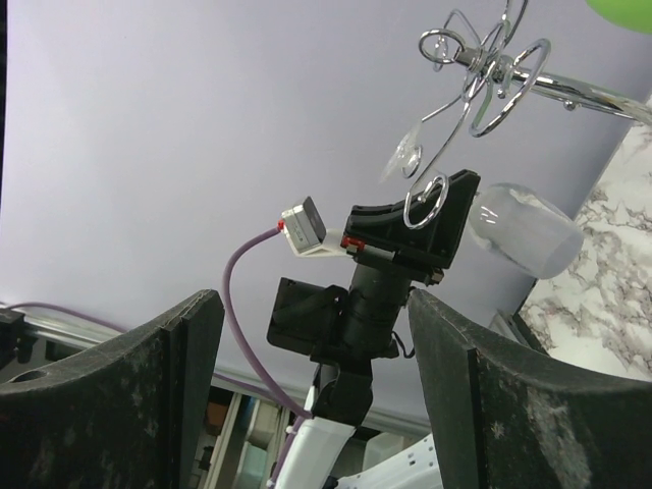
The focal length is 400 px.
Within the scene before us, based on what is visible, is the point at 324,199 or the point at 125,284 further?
the point at 125,284

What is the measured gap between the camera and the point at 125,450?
0.08 metres

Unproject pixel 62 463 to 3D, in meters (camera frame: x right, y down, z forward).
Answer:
(-0.043, 0.034, 0.063)

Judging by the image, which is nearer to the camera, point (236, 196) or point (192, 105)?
point (192, 105)

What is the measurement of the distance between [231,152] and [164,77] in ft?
0.49

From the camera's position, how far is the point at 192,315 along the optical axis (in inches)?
4.59

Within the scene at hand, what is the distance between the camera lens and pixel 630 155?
1.797 ft

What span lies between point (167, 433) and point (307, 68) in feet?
1.93

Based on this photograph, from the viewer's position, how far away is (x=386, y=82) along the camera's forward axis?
0.60 metres

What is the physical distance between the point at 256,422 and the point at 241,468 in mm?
255

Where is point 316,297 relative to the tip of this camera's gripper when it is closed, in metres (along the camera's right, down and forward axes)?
(-0.007, 0.030, 0.246)

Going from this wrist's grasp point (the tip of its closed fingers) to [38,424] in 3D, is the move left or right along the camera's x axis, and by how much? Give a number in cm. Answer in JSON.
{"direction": "left", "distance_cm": 3.6}

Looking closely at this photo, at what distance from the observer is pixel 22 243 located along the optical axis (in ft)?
2.38

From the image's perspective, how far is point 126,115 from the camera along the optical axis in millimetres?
636

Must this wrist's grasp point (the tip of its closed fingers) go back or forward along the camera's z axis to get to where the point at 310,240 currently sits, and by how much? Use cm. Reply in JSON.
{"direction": "forward", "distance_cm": 21.7}

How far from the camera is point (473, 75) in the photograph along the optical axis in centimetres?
28.7

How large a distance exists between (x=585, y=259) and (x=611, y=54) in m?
0.30

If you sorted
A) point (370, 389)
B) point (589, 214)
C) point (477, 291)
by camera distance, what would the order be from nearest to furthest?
point (370, 389)
point (589, 214)
point (477, 291)

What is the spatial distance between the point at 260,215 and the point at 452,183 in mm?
406

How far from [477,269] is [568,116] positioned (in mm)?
282

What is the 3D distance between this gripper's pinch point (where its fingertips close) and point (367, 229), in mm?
217

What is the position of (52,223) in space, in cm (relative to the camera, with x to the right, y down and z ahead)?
(-49.8, -4.3, 71.0)

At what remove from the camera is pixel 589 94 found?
25.5 cm

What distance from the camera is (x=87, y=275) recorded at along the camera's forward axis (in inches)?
29.35

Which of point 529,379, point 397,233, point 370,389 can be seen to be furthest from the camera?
point 370,389

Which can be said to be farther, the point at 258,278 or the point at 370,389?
the point at 258,278

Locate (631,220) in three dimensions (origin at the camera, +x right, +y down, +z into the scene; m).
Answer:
(0.394, -0.035, 0.515)
